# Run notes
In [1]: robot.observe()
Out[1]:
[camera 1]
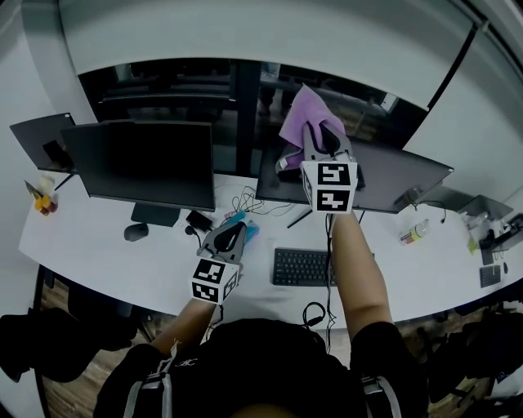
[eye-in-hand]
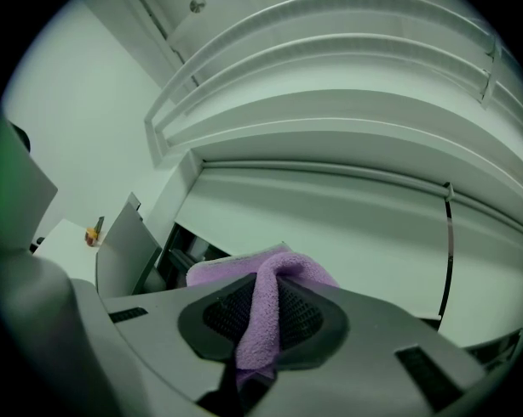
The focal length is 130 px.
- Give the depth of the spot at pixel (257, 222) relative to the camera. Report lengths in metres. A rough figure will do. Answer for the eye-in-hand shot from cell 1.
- About 0.68 meters.
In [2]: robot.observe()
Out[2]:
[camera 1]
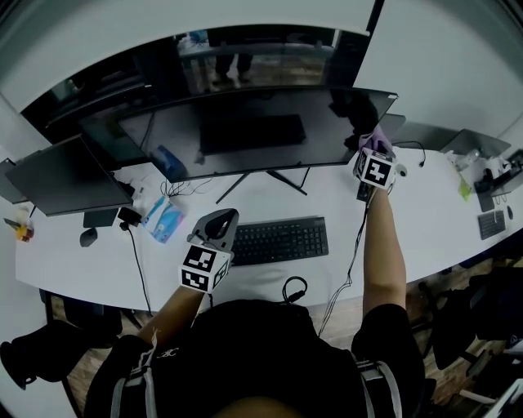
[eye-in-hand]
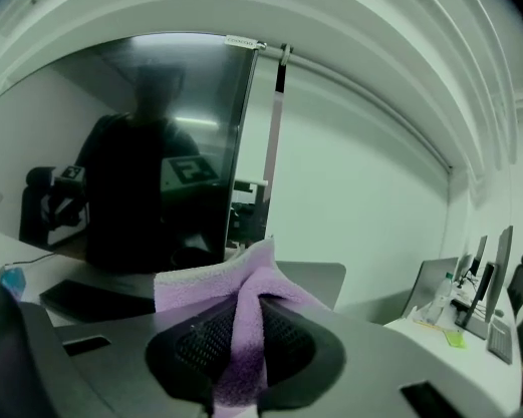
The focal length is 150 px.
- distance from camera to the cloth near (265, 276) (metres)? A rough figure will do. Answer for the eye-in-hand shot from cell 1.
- About 0.10 meters.
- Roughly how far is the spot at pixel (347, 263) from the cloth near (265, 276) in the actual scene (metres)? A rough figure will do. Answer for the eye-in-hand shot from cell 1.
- About 0.50 meters.
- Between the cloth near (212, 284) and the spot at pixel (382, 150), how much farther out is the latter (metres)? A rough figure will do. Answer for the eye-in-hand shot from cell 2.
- About 0.57 meters.
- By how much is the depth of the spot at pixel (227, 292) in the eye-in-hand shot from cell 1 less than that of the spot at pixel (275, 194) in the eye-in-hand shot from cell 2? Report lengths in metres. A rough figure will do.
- 0.47 meters.
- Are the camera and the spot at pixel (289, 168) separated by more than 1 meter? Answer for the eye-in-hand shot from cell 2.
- Nope.
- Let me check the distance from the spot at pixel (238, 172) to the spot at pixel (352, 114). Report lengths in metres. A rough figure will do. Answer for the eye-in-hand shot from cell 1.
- About 0.81 meters.
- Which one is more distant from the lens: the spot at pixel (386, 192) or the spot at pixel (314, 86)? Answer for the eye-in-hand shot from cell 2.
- The spot at pixel (386, 192).
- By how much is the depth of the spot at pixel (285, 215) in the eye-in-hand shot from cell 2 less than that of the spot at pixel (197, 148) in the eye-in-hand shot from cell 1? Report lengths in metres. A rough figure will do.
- 0.46 meters.
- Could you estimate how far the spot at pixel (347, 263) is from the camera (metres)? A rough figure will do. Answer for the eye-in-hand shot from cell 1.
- About 0.43 meters.
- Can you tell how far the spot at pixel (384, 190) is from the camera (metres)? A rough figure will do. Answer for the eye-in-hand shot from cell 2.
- About 0.67 meters.
